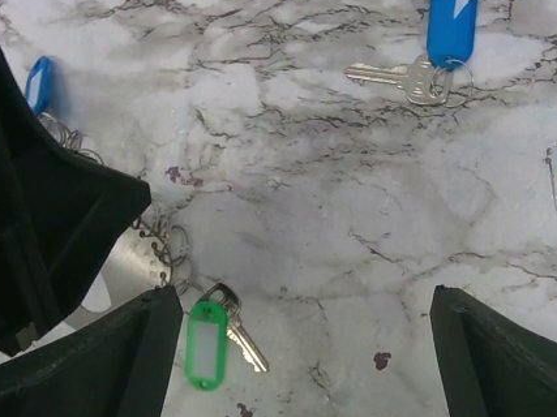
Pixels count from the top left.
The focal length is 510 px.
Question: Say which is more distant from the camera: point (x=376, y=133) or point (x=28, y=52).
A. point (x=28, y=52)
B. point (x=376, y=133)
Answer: A.

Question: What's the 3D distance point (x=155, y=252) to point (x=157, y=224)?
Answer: 0.015 m

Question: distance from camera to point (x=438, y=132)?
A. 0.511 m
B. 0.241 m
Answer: B.

